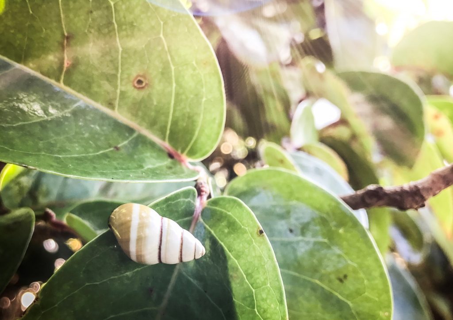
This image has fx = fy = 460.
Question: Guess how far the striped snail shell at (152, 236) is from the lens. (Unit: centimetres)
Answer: 8.3 cm

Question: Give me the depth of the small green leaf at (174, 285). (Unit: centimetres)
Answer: 8.6 cm

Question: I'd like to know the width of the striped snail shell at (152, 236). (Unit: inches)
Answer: 0.4 in

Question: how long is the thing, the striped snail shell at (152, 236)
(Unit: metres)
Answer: 0.018 m

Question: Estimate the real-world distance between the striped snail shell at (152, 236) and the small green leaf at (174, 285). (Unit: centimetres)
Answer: 1.1 cm

